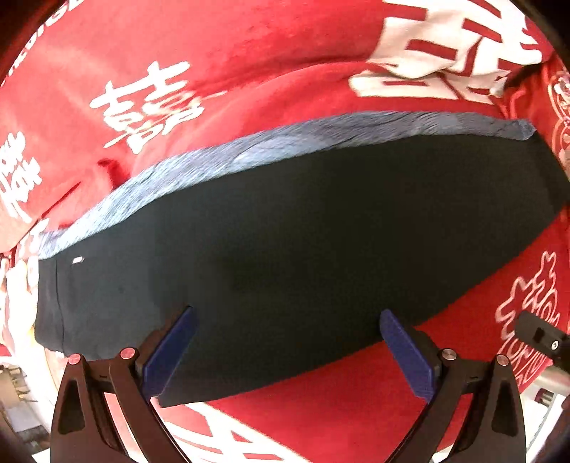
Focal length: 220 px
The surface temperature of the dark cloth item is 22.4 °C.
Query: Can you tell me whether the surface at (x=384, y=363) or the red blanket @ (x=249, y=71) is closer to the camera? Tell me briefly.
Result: Pretty sure it's the surface at (x=384, y=363).
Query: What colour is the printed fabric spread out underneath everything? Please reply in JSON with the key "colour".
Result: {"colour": "red"}
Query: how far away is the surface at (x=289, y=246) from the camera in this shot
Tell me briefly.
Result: Estimated at 16 cm.
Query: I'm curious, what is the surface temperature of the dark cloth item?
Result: Its surface temperature is 22.4 °C.
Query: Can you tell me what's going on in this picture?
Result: A gripper with two padded fingers is positioned over a dark piece of cloth with a blue-grey band, lying on a red fabric printed with pale characters.
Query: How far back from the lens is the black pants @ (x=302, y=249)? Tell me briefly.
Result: Somewhere near 16 cm.
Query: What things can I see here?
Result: There is a black cloth item with a blue-grey band, a red printed fabric, and the dark gripper fingers with their pads.
